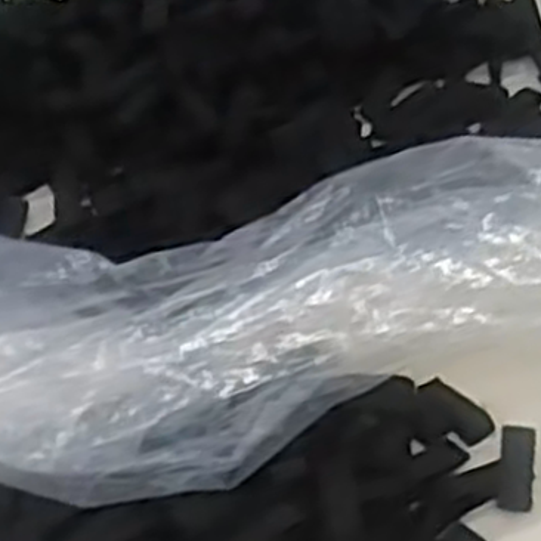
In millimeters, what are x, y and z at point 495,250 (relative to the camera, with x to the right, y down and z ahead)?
(63, -6, 310)

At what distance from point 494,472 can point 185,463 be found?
0.09 m

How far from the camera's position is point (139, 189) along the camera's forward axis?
1.299 feet

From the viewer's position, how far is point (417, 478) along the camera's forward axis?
320 millimetres

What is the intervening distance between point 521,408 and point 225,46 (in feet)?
0.59

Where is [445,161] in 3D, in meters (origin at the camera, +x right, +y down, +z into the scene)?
(0.052, -0.032, 0.330)

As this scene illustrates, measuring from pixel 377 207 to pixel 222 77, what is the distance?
0.437 feet

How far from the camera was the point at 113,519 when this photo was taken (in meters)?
0.30

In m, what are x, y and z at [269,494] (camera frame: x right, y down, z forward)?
(0.000, 0.059, 0.300)

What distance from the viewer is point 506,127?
43.4cm

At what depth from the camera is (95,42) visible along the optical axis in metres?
0.43

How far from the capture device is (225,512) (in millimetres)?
296

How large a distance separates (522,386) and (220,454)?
4.01 inches

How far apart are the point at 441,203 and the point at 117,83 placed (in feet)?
0.53

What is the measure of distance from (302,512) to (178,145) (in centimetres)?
17.2

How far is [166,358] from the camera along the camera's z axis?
0.30 metres

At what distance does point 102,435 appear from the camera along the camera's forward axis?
0.998 ft

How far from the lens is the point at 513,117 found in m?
0.44
